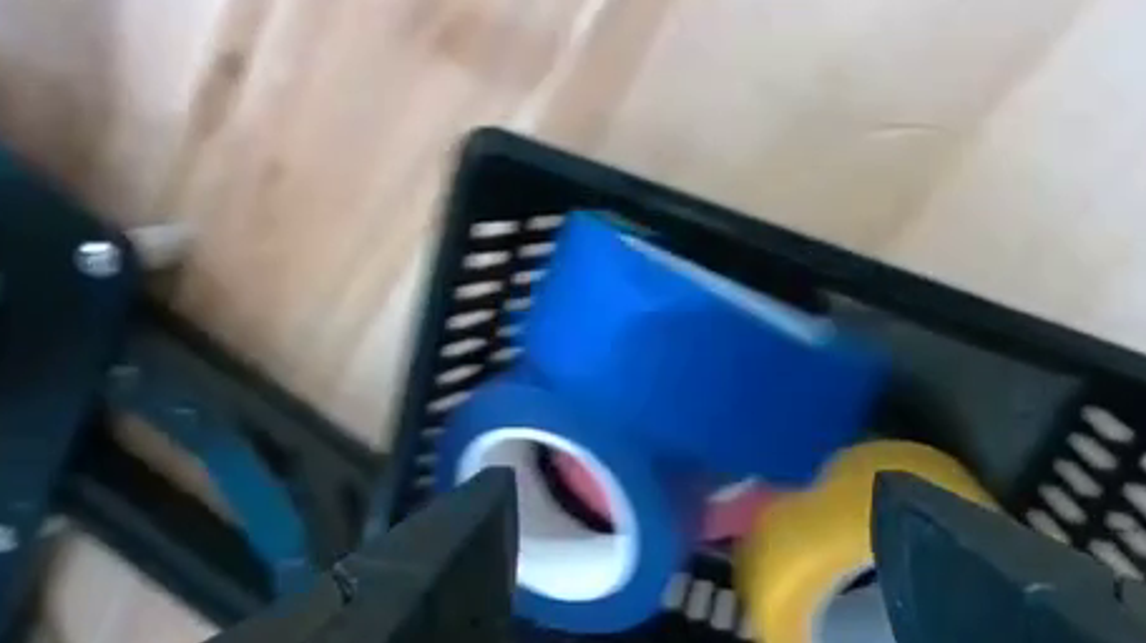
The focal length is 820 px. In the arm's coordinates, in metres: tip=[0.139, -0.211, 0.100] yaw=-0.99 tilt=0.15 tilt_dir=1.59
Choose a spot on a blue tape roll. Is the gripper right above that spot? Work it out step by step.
Blue tape roll: pixel (730, 375)
Spot straight below the gripper: (699, 434)
Error right in the picture ≈ 0.004 m
Error up in the picture ≈ 0.010 m
Picture right, in the arm's axes = (cos(yaw), sin(yaw)) = (cos(-0.99), sin(-0.99)) = (0.549, -0.836)
Picture up, in the arm's axes = (-sin(yaw), cos(yaw)) = (0.836, 0.549)
Move = error right × picture right + error up × picture up = 0.004 × (0.549, -0.836) + 0.010 × (0.836, 0.549) = (0.011, 0.002) m
New position = tip + move = (0.139, -0.211) + (0.011, 0.002) = (0.150, -0.209) m
Distance to move = √(0.011² + 0.002²) = 0.011 m
Lined up (within 0.02 m)? 0.011 < 0.02, so yes
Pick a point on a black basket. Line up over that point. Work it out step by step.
Black basket: pixel (1122, 450)
Spot straight below the gripper: (699, 434)
Error right in the picture ≈ 0.087 m
Error up in the picture ≈ -0.014 m
Picture right, in the arm's axes = (cos(yaw), sin(yaw)) = (cos(-0.99), sin(-0.99)) = (0.549, -0.836)
Picture up, in the arm's axes = (-sin(yaw), cos(yaw)) = (0.836, 0.549)
Move = error right × picture right + error up × picture up = 0.087 × (0.549, -0.836) + (-0.014) × (0.836, 0.549) = (0.036, -0.080) m
New position = tip + move = (0.139, -0.211) + (0.036, -0.080) = (0.175, -0.291) m
Distance to move = √(0.036² + (-0.080)²) = 0.088 m
Lined up already (within 0.02 m)? 0.088 ≥ 0.02, so no
